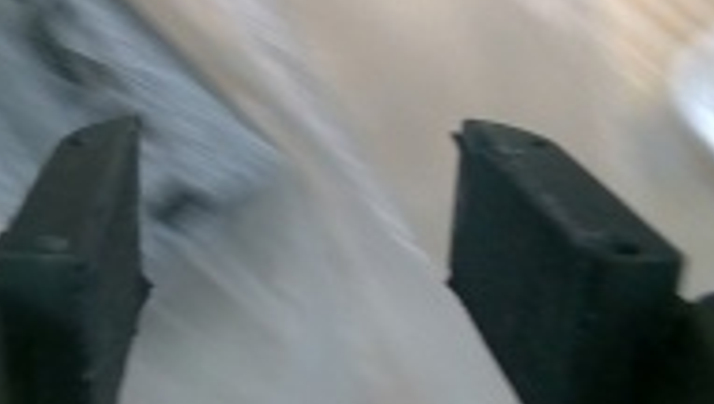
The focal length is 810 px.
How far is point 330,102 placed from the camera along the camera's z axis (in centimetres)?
21.5

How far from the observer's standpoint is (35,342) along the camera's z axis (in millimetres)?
73

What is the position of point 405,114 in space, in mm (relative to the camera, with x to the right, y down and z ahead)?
(12, -23, 217)

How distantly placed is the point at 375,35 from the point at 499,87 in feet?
0.117

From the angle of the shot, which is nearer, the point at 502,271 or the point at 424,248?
the point at 502,271

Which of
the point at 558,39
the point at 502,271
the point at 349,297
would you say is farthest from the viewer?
the point at 558,39

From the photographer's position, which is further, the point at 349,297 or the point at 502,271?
the point at 349,297

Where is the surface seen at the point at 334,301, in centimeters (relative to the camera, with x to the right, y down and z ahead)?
(-0.6, 2.4, 20.2)

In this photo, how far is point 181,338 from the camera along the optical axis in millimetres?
196

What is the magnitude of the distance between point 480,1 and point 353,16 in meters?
0.036

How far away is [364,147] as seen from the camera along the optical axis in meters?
0.213

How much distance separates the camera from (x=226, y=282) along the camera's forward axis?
201mm

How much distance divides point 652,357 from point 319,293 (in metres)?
0.128

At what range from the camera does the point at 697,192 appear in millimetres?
221

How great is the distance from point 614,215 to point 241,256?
131mm

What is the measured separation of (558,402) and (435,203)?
0.130 metres

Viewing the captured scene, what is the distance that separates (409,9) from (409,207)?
0.057 meters

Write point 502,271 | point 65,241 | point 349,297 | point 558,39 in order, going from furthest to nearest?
point 558,39 → point 349,297 → point 502,271 → point 65,241

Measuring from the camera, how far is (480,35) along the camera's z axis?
22.6cm

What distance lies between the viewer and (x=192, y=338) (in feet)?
0.645

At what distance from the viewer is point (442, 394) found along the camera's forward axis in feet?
0.651

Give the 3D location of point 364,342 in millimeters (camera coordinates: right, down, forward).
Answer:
(1, 33, 200)
